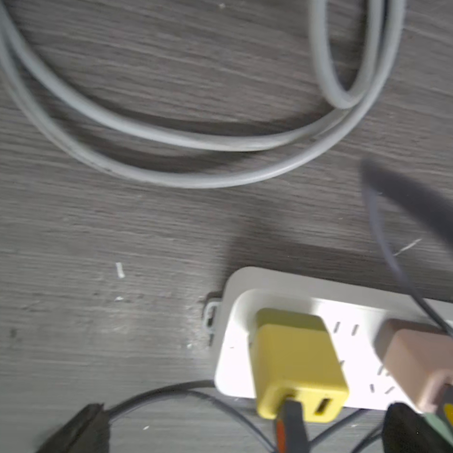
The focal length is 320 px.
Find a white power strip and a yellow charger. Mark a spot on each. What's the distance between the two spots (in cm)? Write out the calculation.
White power strip: at (354, 308), depth ≈ 18.6 cm
Yellow charger: at (296, 370), depth ≈ 14.4 cm
Offset across the image ≈ 4.5 cm
Depth offset = 18.6 − 14.4 = 4.2 cm
Distance = √(offset across the image² + depth offset²) = √(4.5² + 4.2²) = 6.2 cm
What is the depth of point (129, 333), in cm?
20.1
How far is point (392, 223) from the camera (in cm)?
20.6
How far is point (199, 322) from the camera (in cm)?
20.6
